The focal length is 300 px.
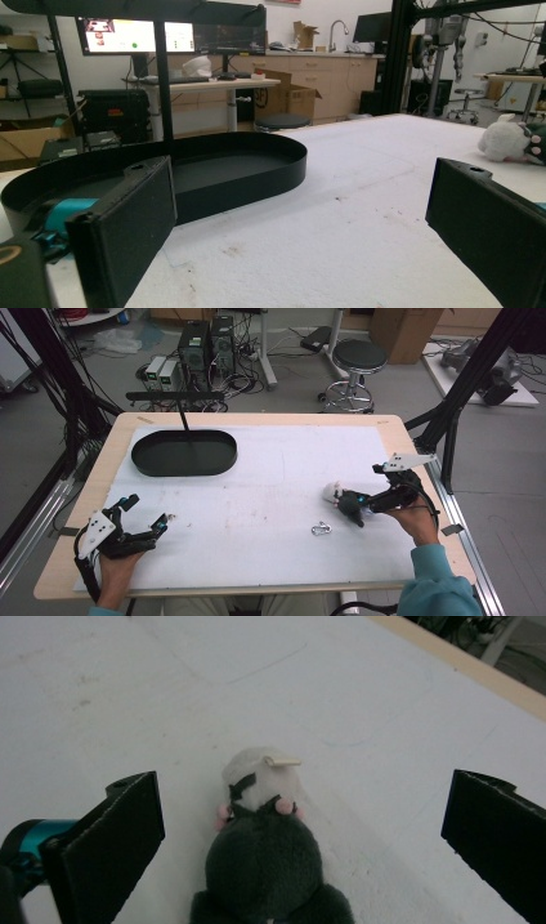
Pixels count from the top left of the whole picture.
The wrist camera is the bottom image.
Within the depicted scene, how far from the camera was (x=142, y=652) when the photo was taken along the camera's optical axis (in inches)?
12.07

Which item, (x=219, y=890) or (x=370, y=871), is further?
(x=370, y=871)

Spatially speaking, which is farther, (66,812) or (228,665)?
(228,665)

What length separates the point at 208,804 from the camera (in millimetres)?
216

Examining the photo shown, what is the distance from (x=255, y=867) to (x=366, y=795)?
12.4 cm

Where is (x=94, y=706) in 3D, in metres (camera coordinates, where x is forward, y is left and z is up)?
(0.259, 0.157, 0.056)

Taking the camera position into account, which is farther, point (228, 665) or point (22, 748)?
point (228, 665)

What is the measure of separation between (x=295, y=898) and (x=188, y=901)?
0.073m

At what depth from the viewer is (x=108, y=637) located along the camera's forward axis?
31.6cm

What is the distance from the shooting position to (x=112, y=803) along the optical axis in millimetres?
69

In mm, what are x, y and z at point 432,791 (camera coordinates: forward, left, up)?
(240, -129, -17)

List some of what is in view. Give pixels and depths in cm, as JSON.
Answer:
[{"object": "plush toy", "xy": [265, 857], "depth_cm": 14.4}]

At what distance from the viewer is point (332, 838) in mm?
210

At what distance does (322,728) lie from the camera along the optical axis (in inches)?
10.55

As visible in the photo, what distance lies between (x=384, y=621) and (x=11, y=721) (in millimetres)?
440

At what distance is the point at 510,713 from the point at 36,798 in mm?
429

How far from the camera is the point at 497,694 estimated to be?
344 mm

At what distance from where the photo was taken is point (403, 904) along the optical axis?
189 millimetres
